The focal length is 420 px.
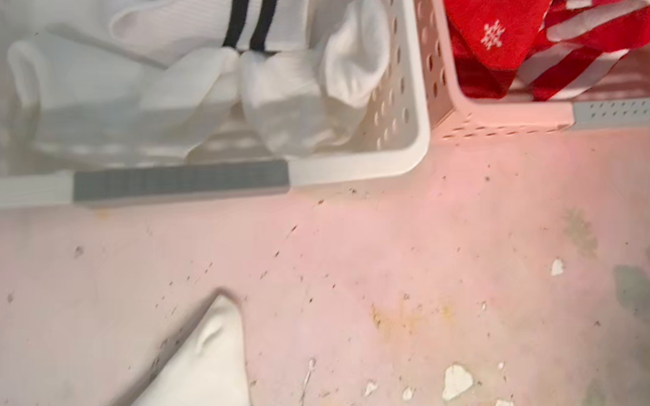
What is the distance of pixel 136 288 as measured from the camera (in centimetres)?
24.8

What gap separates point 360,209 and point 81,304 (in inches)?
6.29

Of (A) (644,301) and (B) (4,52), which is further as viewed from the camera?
(A) (644,301)

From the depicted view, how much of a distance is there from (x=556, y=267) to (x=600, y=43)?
5.70 inches

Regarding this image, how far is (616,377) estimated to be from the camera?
26.3 centimetres

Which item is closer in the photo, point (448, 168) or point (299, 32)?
point (299, 32)

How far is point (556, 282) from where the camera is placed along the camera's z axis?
267mm

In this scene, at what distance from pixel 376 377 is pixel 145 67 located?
218mm

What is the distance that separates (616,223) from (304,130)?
23.1 cm

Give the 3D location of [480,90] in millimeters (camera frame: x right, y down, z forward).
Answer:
(98, -66, 246)

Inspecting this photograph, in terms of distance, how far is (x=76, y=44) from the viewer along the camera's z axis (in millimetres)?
244

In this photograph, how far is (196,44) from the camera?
0.265 m

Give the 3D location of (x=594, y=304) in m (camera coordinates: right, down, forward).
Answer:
(0.186, 0.066, 0.267)

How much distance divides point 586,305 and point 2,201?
1.050 ft

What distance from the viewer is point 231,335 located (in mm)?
239

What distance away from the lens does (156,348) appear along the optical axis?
245mm

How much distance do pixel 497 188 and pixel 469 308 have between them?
0.077 metres

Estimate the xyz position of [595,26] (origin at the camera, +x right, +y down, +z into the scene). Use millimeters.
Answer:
(178, -108, 246)

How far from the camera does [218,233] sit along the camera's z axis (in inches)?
10.05

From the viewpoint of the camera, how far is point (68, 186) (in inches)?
6.79

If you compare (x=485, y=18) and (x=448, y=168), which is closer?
(x=485, y=18)
